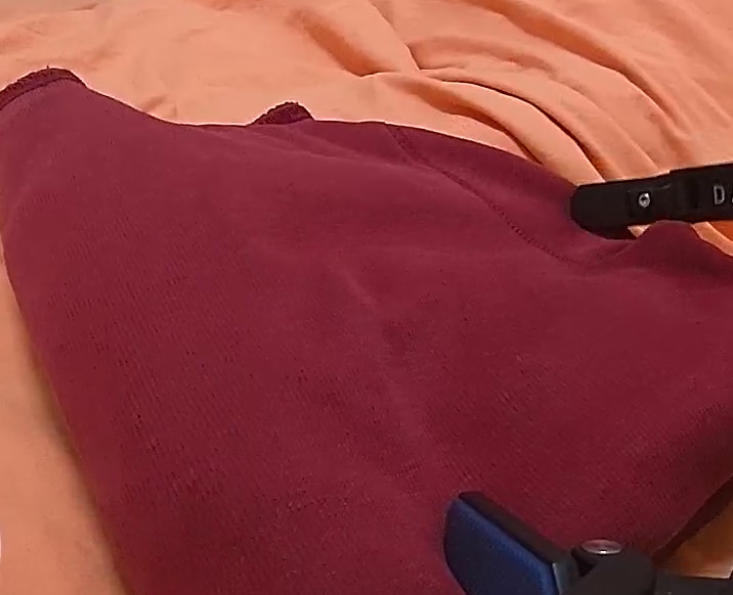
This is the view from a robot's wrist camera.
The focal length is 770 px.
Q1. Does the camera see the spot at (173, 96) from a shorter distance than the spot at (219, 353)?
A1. no

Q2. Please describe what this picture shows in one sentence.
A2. A dark red garment lies on wrinkled orange fabric, with the dark jaws of a gripper, one bearing a blue pad, entering from the right.

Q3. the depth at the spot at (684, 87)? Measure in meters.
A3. 0.500 m

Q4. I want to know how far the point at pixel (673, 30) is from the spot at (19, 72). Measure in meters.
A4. 0.475 m

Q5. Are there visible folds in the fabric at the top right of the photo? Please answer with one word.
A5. Yes

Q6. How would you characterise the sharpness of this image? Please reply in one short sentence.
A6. The image is somewhat soft, with limited fine detail.

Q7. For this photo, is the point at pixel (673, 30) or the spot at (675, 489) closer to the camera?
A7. the spot at (675, 489)

